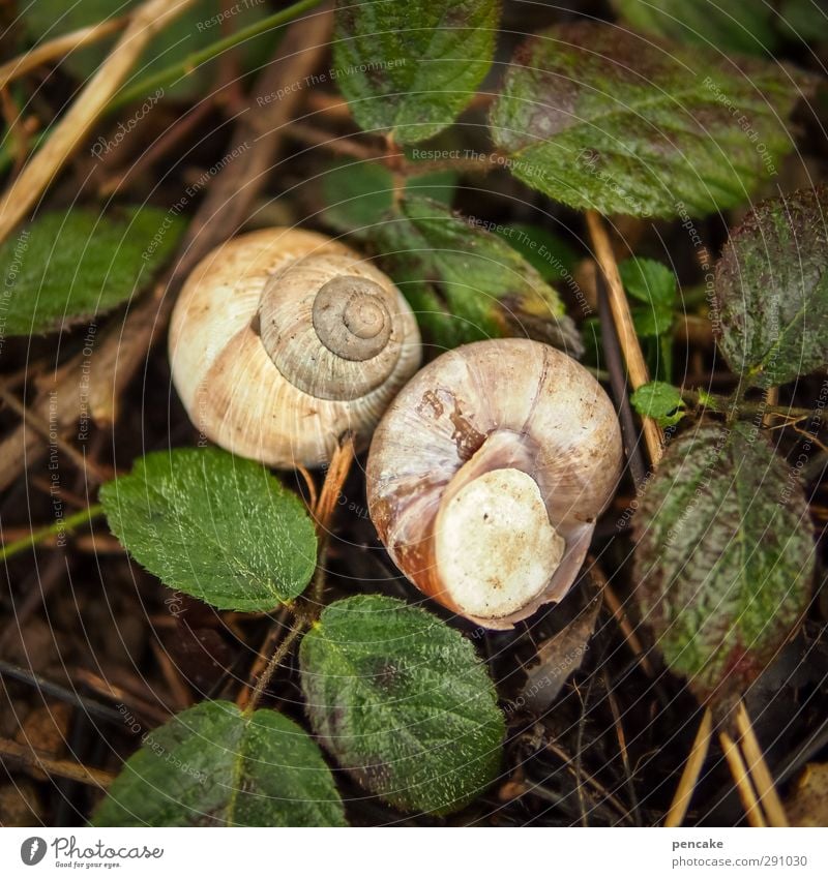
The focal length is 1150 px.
distance from the beige shell at (494, 477) to the green leaf at (641, 121) is roughly 6.2 centimeters
Judging by eye, the spot at pixel (334, 189) is 18.6 centimeters from the camera.
From where the picture was taken, the spot at pixel (676, 690) is about 17.2 centimeters away.
Looking through the camera, the brown twig at (624, 324) is about 17.8 centimeters away.
In the real scene, the spot at pixel (334, 189) and the brown twig at (624, 324) are separated by 5.1 centimeters, point to point.
